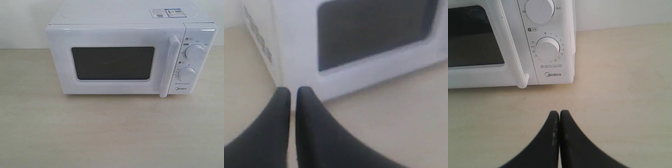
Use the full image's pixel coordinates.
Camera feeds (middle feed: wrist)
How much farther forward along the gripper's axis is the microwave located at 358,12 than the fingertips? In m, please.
around 0.269 m
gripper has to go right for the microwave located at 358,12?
yes
